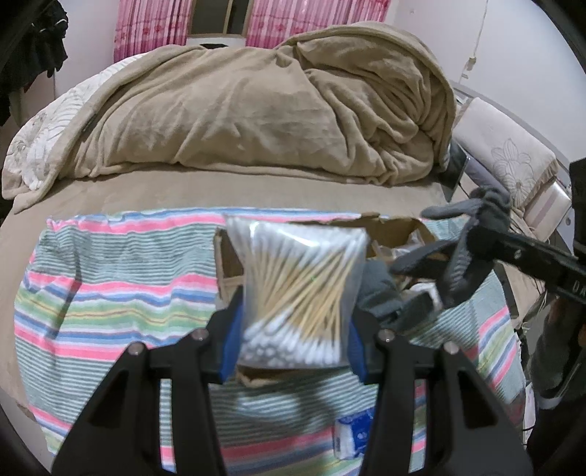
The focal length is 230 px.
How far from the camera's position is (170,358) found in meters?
0.063

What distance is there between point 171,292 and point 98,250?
0.130 metres

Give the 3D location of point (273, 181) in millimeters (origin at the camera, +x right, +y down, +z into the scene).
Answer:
(-34, -104, 411)

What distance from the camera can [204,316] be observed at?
0.627 feet

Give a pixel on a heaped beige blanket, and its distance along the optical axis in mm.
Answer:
[275,110], 360 mm

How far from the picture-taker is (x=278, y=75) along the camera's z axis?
41.9cm

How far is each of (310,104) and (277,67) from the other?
0.219 metres

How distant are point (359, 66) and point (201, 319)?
0.535 meters

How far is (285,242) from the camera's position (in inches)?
3.85

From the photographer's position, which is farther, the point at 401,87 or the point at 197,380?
the point at 401,87

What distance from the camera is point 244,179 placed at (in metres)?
0.394

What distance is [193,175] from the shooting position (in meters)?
0.373

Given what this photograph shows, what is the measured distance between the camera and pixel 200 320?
0.612 ft

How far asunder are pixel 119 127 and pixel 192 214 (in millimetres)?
261

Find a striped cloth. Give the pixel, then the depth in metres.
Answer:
[110, 286], 0.191 metres

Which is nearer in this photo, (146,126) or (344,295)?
(344,295)

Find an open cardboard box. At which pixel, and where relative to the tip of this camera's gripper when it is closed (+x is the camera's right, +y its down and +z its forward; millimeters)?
[399, 223], offset (137, -51, 130)

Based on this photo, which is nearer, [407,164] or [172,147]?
[172,147]

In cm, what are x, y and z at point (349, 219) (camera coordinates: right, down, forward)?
(6.0, -1.8, 22.9)

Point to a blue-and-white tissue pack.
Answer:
(353, 432)

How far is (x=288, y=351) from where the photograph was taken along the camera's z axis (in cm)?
8.8
